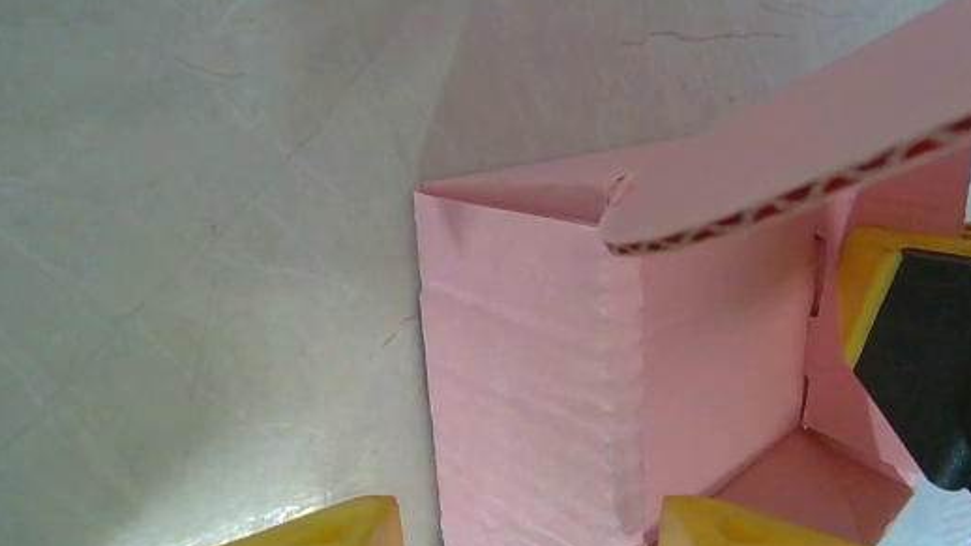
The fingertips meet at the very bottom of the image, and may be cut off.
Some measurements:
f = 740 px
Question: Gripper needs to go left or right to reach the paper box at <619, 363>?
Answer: right

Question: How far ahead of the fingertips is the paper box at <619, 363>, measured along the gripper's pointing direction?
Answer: ~0.006m

